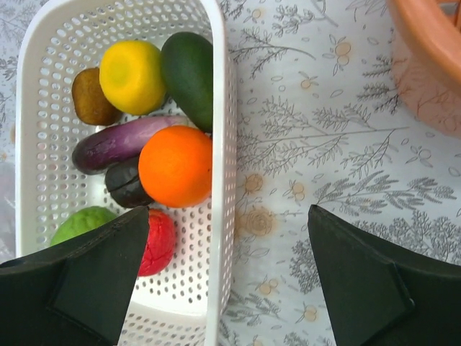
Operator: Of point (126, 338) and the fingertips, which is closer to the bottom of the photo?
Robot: Point (126, 338).
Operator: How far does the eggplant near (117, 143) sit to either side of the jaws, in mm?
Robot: 117 mm to the left.
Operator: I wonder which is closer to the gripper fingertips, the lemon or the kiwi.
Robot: The lemon.
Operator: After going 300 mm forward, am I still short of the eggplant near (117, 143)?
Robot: Nope.
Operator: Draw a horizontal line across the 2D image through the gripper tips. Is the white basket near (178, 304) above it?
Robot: Nope.
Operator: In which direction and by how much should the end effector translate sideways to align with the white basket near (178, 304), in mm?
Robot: 58 mm to the left.
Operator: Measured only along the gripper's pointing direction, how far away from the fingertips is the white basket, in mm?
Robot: About 12 mm.
